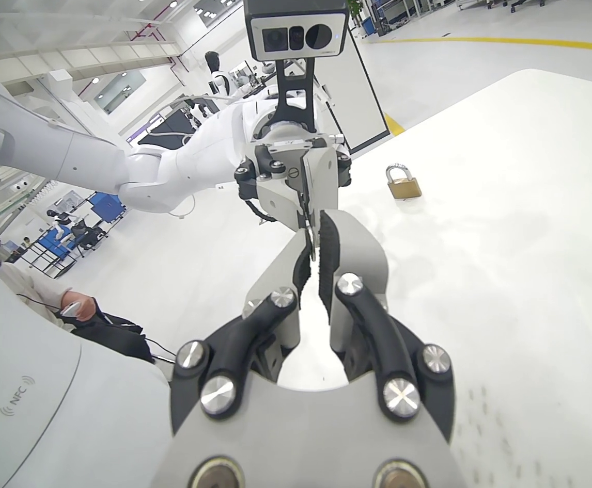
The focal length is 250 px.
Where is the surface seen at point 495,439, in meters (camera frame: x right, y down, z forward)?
(0.142, 0.140, 0.165)

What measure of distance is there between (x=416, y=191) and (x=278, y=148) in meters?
0.276

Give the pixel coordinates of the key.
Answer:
(312, 244)

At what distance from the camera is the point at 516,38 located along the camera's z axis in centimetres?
200.4

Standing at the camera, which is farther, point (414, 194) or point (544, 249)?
point (414, 194)

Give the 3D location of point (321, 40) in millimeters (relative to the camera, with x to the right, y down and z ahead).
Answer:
(18, -144, 160)

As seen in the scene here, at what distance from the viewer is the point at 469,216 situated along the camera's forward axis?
0.995ft

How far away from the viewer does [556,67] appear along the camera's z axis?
143.2 centimetres

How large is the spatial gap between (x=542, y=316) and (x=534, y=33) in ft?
10.943

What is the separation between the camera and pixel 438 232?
313 millimetres

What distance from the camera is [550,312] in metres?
0.194

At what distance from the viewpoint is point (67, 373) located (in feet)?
0.878

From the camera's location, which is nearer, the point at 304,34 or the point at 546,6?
the point at 304,34

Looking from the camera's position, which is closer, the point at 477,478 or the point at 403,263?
the point at 477,478

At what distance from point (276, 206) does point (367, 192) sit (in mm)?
345

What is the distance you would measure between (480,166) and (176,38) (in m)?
7.583

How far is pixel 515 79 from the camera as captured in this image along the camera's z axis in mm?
434

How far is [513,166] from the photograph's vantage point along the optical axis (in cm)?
31.3
